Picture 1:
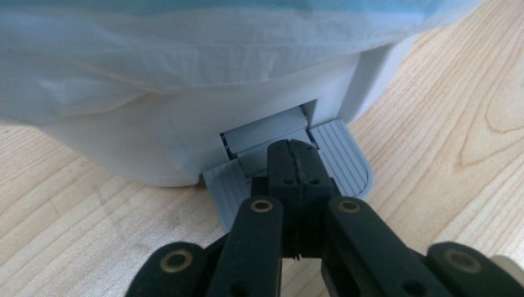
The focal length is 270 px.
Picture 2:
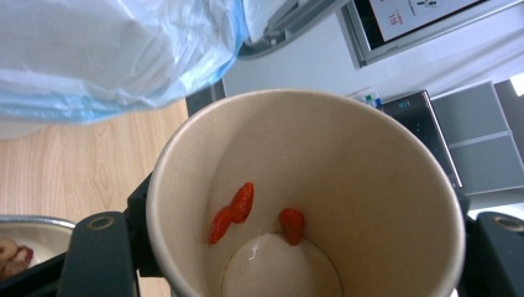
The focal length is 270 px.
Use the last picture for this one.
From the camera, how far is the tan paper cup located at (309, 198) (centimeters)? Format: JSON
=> {"estimate_cm": 12.5}
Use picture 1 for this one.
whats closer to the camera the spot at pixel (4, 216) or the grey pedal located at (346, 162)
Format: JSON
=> {"estimate": "grey pedal located at (346, 162)"}
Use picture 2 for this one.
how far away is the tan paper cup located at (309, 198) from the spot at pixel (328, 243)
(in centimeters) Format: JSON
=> {"estimate_cm": 2.3}
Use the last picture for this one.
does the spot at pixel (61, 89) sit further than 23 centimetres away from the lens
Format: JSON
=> {"estimate": false}
